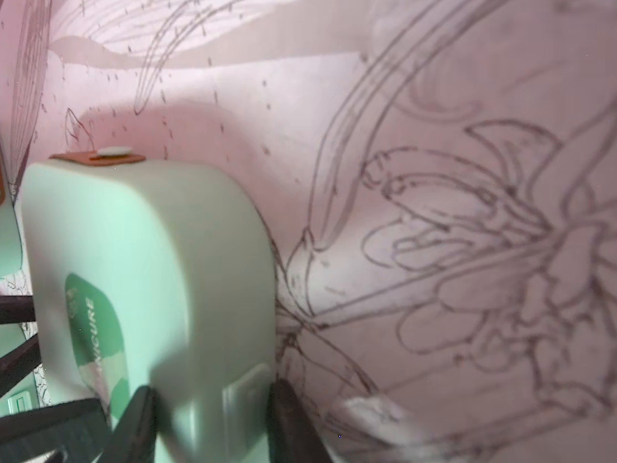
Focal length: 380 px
depth from camera for pixel (444, 140)
Close to 2.8 inches.
Work out how far pixel (123, 248) is from the camera's viewpoint.
It's 3.5 inches away.
What distance separates pixel (309, 347) from the camera?
Around 3.8 inches.
Where along the depth axis is pixel (311, 353), counting from the camera?
It's about 3.8 inches away.
Can you tell if pixel (347, 352) is more than 5 inches away from the camera? True or false?
False
please estimate depth for pixel (296, 346)
Looks like 3.9 inches.
What's the depth of pixel (203, 263) in this frame?
The depth is 3.2 inches.
